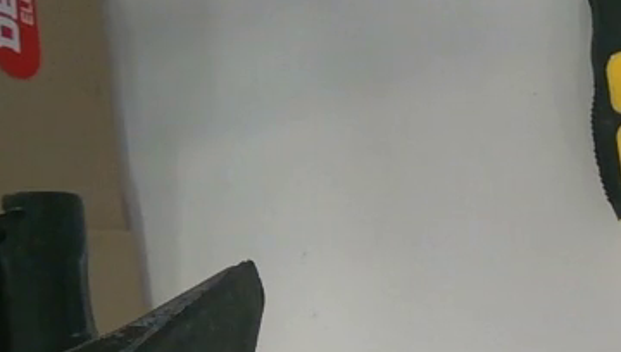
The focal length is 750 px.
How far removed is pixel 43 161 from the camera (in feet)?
0.992

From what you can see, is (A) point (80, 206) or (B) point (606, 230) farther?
(B) point (606, 230)

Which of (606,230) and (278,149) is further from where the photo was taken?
(278,149)

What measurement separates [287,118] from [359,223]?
5.5cm

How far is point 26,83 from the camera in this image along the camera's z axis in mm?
301

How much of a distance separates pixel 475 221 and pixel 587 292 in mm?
52

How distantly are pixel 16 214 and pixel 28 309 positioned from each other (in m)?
0.022

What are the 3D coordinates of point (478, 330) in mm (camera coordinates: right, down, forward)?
(66, 61, 286)

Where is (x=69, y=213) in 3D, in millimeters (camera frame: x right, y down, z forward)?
(-54, 9, 189)

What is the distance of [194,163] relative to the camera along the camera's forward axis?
13.48 inches

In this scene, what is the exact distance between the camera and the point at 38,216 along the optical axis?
0.604ft

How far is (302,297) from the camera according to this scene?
1.042ft

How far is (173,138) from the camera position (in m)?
0.347

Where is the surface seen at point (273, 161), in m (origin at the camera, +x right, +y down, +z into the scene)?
(-0.014, -0.006, 0.327)

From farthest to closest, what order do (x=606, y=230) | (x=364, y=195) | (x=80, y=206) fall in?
(x=364, y=195) → (x=606, y=230) → (x=80, y=206)

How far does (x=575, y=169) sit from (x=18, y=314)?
193mm

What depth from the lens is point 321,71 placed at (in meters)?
0.321

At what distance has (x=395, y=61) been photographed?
308 mm

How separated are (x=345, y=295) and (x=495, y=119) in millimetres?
95

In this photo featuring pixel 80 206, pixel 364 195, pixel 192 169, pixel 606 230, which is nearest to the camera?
pixel 80 206

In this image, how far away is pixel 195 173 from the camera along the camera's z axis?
1.121 feet

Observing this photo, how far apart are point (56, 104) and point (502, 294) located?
7.45 inches

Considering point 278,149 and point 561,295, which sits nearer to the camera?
point 561,295
